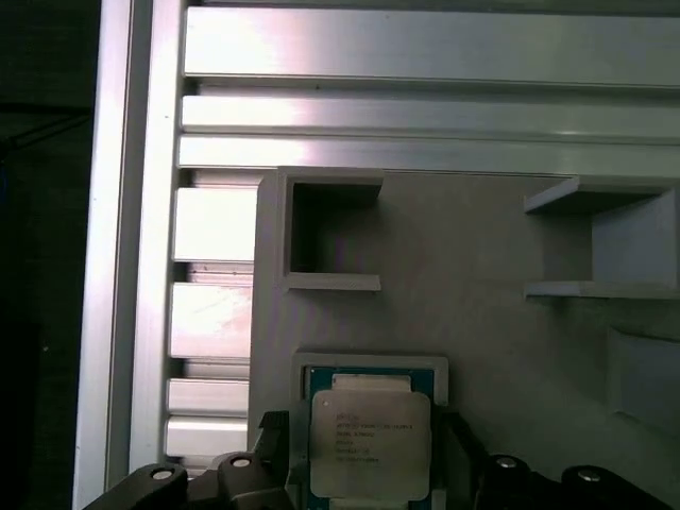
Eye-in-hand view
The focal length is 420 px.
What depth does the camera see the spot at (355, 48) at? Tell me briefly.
Around 18.0 centimeters.
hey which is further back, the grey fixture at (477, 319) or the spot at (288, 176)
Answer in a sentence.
That's the grey fixture at (477, 319).
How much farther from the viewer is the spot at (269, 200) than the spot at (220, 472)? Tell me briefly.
Approximately 6.4 centimeters.
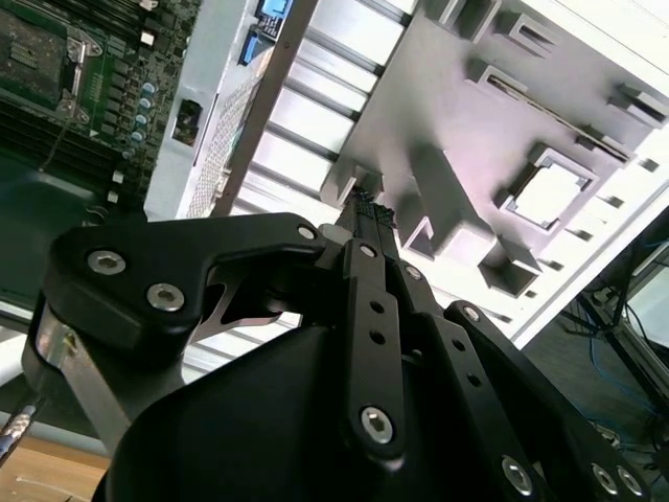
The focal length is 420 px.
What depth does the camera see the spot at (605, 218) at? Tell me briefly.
Around 38.6 centimeters.
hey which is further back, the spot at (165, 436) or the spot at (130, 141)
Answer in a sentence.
That's the spot at (130, 141).
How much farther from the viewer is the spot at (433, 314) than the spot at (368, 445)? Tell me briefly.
Approximately 5.1 centimeters.
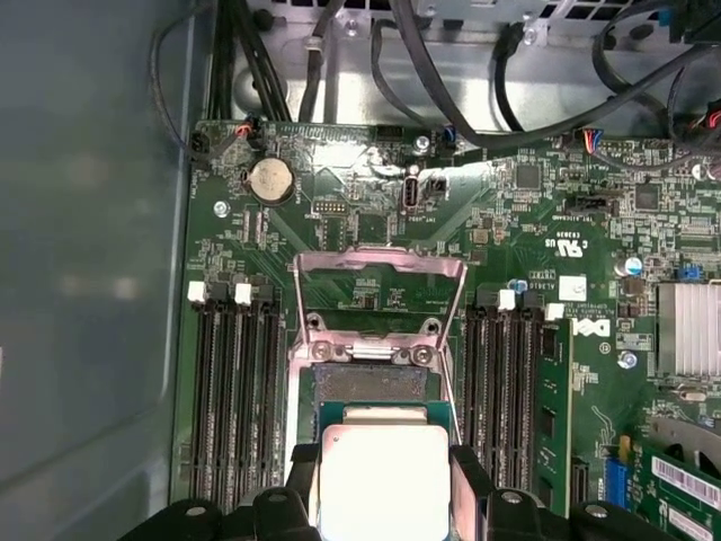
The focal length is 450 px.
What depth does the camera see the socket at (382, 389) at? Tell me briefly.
Around 20.5 centimeters.
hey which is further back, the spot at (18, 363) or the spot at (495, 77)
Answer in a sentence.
That's the spot at (495, 77).
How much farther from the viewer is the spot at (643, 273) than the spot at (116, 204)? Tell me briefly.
Approximately 5.8 centimeters.
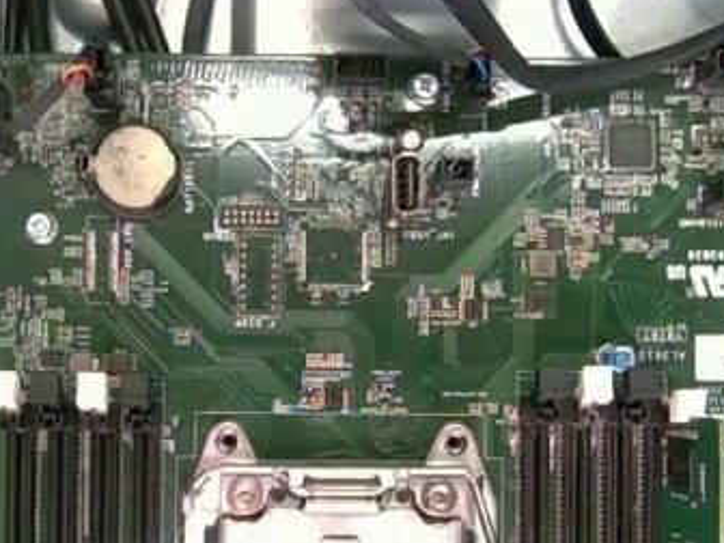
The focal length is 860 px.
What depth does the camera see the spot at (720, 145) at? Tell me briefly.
Around 22.4 centimeters.
